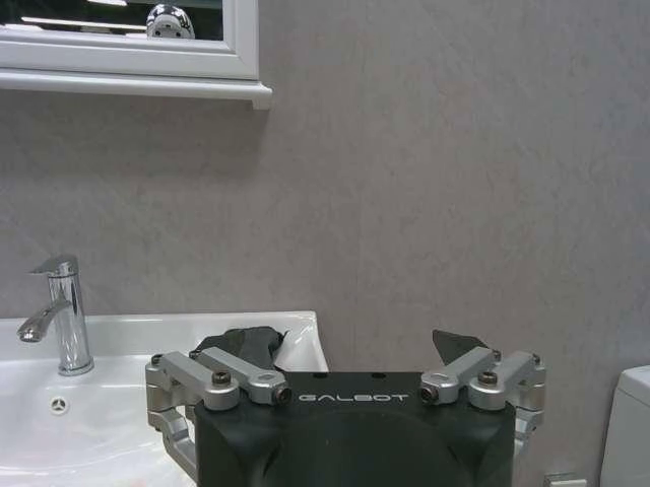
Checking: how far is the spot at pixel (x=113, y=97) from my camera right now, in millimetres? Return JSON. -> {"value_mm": 614}
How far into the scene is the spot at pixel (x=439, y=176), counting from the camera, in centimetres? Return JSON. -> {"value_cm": 70.9}
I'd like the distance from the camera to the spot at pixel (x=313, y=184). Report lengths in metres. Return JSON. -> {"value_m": 0.686}
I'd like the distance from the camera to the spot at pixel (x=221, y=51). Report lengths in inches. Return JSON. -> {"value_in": 20.8}
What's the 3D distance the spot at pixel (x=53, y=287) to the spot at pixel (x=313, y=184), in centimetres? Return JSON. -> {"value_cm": 42.7}
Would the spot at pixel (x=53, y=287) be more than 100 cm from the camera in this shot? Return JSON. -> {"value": false}
